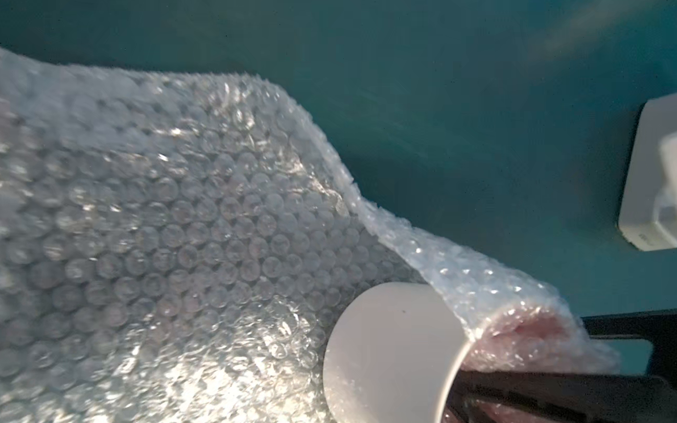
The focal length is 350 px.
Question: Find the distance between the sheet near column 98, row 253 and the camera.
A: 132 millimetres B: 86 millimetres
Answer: A: 132 millimetres

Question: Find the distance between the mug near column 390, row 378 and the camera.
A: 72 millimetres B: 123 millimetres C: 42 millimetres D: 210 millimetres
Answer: B: 123 millimetres

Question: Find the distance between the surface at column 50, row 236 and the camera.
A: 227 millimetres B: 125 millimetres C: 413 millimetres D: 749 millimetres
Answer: B: 125 millimetres

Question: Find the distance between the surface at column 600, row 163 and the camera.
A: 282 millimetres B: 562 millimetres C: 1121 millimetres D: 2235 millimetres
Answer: A: 282 millimetres

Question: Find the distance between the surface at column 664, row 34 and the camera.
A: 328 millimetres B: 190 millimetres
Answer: A: 328 millimetres

